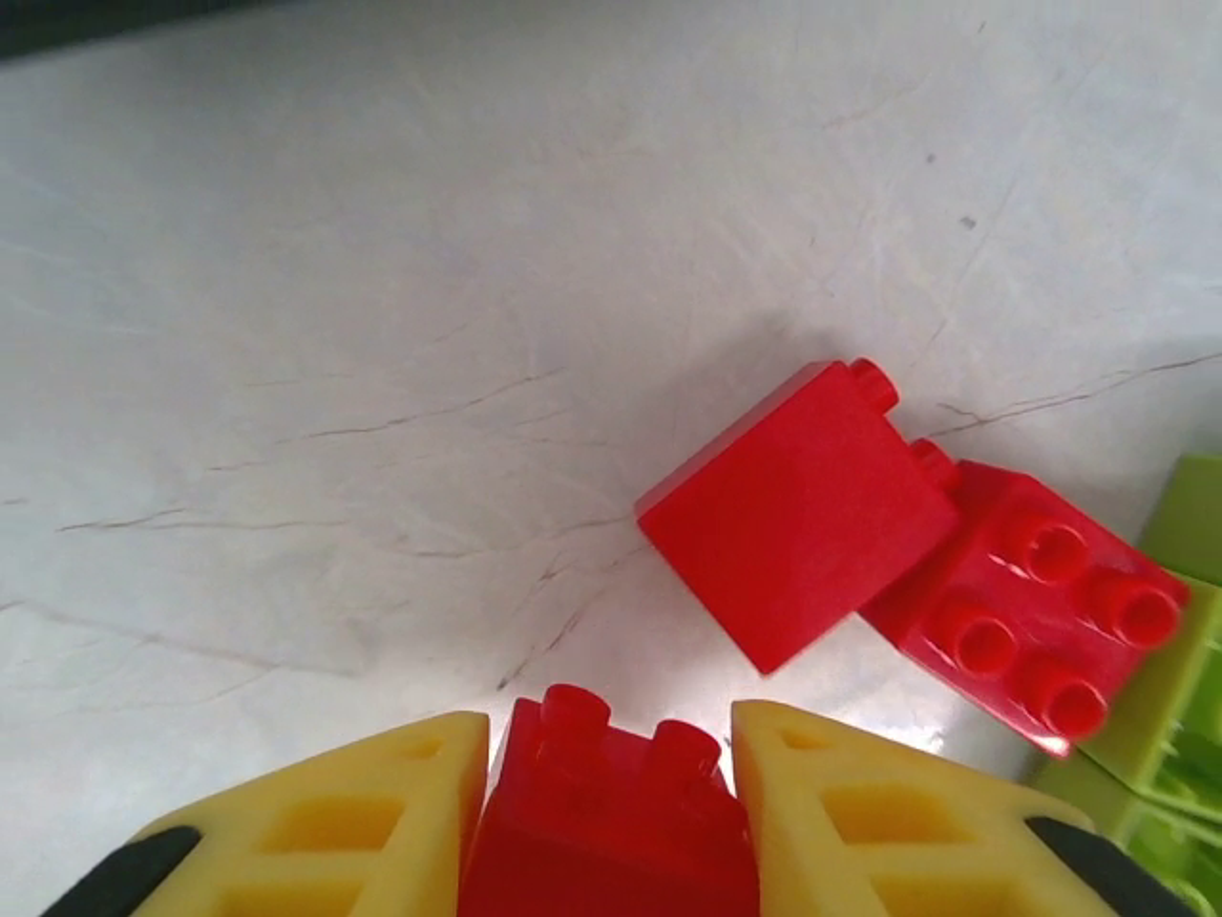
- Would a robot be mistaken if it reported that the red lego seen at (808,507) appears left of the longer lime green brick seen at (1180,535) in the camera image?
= no
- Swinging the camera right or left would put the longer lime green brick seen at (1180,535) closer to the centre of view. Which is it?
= right
